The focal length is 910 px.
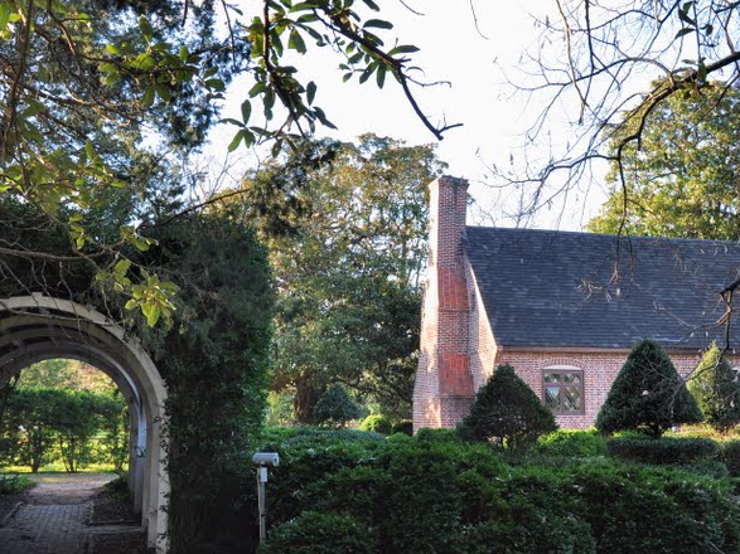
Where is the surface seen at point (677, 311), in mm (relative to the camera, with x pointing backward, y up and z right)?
(-26840, -1048, 9261)

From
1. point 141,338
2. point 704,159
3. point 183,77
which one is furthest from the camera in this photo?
point 704,159

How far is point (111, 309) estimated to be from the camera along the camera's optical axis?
10.0 meters

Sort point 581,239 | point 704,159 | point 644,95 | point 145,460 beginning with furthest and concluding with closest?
1. point 581,239
2. point 704,159
3. point 145,460
4. point 644,95

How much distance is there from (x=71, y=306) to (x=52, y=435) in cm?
1822

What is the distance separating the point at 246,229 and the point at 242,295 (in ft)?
2.52

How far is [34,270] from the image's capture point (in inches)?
373

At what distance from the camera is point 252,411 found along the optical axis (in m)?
10.4

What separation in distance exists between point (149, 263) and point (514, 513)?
4644 millimetres

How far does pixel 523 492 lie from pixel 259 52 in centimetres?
560

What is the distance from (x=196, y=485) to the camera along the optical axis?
997 cm

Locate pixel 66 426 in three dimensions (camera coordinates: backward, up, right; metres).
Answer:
(-26.43, -4.25, -8.62)

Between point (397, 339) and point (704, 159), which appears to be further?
point (397, 339)

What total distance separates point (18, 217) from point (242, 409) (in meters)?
3.11

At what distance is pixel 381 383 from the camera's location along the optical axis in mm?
33894

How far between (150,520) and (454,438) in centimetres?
714

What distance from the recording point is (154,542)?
1056 centimetres

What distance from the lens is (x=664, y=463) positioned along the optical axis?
1520 cm

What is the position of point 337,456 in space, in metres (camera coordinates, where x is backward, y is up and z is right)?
(-9.03, -1.77, -0.32)

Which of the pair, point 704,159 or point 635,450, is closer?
point 635,450

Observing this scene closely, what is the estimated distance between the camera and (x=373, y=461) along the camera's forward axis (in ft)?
28.7

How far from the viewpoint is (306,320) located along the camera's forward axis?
31537 millimetres
